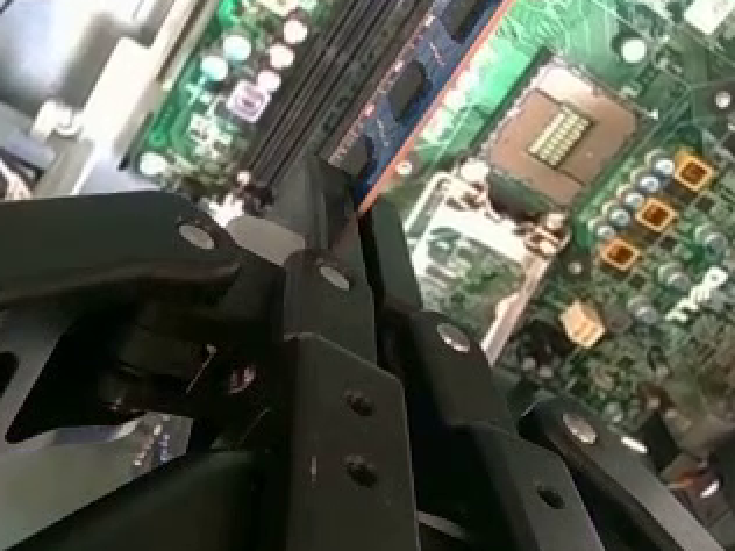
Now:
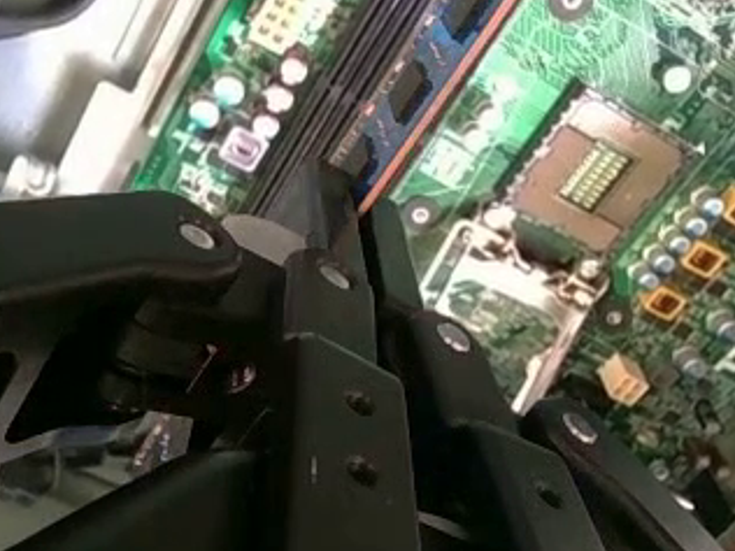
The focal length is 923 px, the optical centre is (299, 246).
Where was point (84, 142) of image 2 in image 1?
[104, 93]
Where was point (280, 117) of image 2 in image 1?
[281, 73]
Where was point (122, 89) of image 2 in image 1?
[140, 45]
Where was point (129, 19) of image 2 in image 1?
out of view
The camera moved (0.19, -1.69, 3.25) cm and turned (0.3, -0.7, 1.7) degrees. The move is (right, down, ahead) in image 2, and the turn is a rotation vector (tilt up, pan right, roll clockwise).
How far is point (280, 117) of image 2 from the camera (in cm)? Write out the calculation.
In image 1: (281, 73)
Lens distortion: small
With the camera's turn undone = (281, 73) rotated by (-0.3, 0.7, -1.7) degrees = (287, 78)
Shift in y = 78 - 117 = -39 px
Pixels from centre = 78 - 246 = -168 px
Depth = (focal length · move down - pixels from centre · move ahead) / shift = (923 · (-1.69) - (-168) · 3.25) / (-39) = (-1559.87 - (-546)) / (-39) = -1013.87 / (-39) = 26.0 cm
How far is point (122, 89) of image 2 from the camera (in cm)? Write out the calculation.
In image 1: (140, 45)
Lens distortion: small
With the camera's turn undone = (140, 45) rotated by (-0.3, 0.7, -1.7) degrees = (146, 55)
Shift in y = 55 - 89 = -34 px
Pixels from centre = 55 - 246 = -191 px
Depth = (focal length · move down - pixels from centre · move ahead) / shift = (923 · (-1.69) - (-191) · 3.25) / (-34) = (-1559.87 - (-620.75)) / (-34) = -939.12 / (-34) = 27.6 cm
